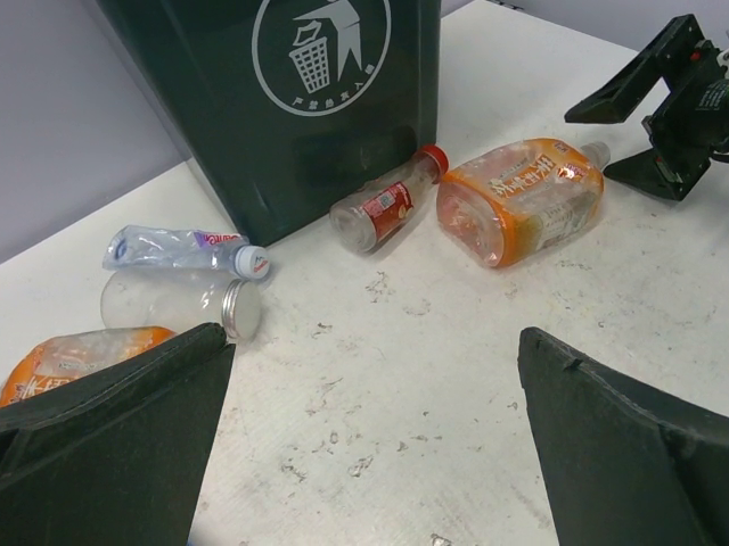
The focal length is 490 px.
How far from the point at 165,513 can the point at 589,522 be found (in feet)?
0.294

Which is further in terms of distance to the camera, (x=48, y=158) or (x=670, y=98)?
(x=48, y=158)

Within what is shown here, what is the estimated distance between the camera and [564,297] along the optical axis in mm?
441

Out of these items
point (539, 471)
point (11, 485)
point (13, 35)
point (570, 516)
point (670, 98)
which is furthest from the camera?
point (13, 35)

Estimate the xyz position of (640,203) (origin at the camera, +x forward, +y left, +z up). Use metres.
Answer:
(0.494, -0.285, 0.072)

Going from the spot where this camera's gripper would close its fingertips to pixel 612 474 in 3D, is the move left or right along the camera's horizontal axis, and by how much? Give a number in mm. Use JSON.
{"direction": "right", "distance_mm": 41}

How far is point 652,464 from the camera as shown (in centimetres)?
6.9

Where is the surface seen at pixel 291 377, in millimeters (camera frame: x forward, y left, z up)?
(439, 64, -92)

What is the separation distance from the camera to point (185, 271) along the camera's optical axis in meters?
0.462

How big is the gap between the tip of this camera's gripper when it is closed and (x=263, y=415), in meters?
0.302

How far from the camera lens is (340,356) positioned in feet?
1.454

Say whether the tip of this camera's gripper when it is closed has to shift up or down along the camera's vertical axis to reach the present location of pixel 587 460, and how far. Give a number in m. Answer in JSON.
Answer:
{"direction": "down", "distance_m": 0.018}

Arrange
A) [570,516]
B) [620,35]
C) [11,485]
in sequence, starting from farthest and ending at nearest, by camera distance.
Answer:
[620,35], [570,516], [11,485]

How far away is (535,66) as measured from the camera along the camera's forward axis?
678mm

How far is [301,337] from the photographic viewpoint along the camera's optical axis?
1.518 ft

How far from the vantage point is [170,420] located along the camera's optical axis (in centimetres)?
11.1

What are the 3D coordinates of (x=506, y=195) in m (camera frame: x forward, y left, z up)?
(0.457, -0.133, 0.073)

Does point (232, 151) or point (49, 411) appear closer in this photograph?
point (49, 411)

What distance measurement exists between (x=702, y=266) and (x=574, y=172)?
5.70 inches

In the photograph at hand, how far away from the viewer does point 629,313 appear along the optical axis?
42.0 centimetres

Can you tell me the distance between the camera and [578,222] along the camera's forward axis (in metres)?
0.465

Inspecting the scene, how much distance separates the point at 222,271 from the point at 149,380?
368mm

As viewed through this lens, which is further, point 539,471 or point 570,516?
point 539,471

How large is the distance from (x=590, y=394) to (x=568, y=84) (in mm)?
651

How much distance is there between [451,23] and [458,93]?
199mm

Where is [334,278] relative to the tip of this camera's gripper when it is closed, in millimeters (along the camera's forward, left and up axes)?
(351, 32, 13)

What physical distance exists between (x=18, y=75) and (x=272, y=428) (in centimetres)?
44.0
